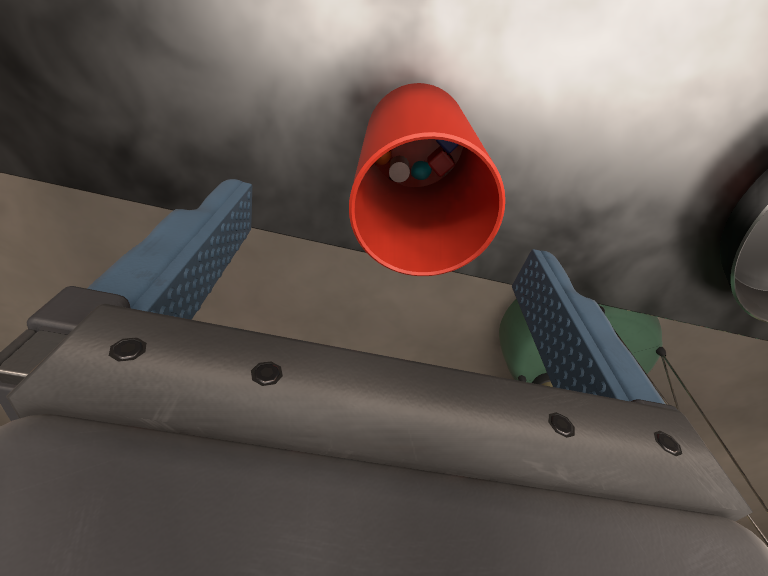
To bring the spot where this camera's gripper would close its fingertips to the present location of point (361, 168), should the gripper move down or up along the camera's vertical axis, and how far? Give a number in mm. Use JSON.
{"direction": "up", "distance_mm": 31}

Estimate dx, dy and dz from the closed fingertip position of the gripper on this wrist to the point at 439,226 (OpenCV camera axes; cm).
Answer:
(3.0, -1.7, 7.2)

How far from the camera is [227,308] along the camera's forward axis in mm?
1503

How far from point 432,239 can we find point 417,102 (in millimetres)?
72

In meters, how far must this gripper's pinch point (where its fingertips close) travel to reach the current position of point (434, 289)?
1.278

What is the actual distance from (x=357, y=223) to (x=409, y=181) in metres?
0.114

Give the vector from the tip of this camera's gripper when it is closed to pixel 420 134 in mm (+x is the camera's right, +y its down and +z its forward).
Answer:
(11, -41, -2)

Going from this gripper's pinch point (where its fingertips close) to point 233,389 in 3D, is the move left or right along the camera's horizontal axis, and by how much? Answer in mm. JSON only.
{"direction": "left", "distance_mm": 26}

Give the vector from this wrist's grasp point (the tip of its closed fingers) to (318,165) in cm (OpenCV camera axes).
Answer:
(-5.2, -7.1, 12.9)

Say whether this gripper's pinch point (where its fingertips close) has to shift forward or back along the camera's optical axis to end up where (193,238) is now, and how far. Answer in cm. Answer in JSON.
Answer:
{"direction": "back", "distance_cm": 4.7}

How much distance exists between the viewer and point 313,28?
0.752ft

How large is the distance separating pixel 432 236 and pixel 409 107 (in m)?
0.069

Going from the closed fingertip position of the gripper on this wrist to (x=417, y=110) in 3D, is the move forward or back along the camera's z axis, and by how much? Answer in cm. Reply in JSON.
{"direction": "forward", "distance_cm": 3.0}

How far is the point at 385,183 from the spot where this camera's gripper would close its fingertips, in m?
0.125

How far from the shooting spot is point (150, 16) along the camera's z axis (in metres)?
0.228

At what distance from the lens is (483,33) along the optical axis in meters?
0.228

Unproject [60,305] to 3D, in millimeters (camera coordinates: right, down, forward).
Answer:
(-61, 3, 71)

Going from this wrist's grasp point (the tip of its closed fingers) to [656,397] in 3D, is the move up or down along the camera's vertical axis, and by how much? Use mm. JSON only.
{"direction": "down", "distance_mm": 48}

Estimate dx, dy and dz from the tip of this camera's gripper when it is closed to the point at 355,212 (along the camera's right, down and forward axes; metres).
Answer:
(-0.017, -0.015, 0.023)

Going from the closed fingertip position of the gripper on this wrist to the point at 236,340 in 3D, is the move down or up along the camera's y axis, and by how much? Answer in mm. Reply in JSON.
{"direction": "down", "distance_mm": 29}
